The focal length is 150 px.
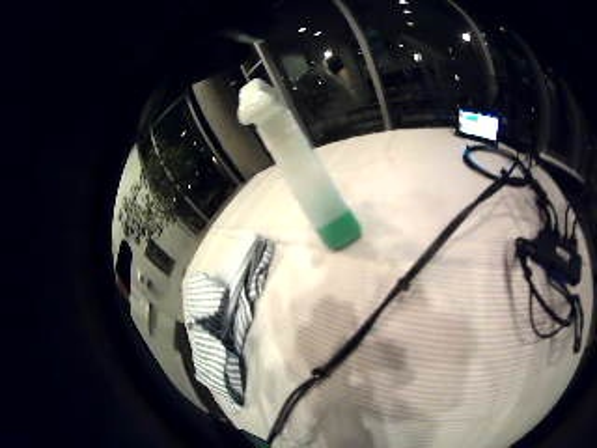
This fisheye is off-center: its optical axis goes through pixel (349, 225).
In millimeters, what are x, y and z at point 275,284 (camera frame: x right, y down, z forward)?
(-108, 85, 194)

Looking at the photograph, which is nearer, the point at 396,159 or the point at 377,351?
the point at 377,351

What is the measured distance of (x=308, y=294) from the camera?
6.62 inches

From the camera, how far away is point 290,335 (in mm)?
136

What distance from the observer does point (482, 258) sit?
0.121 meters

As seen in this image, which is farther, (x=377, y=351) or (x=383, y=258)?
(x=383, y=258)

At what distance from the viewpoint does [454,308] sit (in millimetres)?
105

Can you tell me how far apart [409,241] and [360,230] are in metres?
0.063

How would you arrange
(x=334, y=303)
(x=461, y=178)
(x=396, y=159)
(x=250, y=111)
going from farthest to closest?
(x=396, y=159), (x=461, y=178), (x=334, y=303), (x=250, y=111)

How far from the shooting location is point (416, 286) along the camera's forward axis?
133 mm

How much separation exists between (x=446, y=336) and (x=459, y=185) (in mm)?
219

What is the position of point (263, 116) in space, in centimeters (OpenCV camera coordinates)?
(-7.5, -9.5, 9.6)

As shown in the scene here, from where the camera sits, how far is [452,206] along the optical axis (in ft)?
0.603

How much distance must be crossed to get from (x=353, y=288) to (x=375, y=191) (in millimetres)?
168

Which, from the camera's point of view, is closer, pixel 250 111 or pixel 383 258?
pixel 250 111

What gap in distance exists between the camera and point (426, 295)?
0.401 feet

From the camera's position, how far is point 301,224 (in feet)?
0.872

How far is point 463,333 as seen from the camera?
0.085 metres

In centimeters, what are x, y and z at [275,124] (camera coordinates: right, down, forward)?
(-6.8, -9.2, 10.7)

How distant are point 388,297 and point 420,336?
0.157ft

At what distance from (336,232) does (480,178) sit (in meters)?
0.262

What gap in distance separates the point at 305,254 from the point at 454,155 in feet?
1.170

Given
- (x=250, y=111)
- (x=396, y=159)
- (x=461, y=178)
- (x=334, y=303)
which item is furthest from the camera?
(x=396, y=159)
